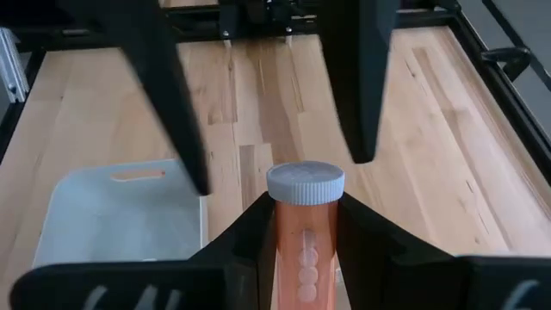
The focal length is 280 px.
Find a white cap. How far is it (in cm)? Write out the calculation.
Location: (306, 182)
Edge pixels: (267, 183), (343, 183)
Span in pixels = 343 − 267 = 76 px
True span ≈ 2.6 cm
Depth = focal length × true span / span in pixels = 280 × 2.6 / 76 = 9.6 cm
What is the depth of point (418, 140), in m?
0.399
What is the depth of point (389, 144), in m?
0.395
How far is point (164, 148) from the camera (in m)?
0.382
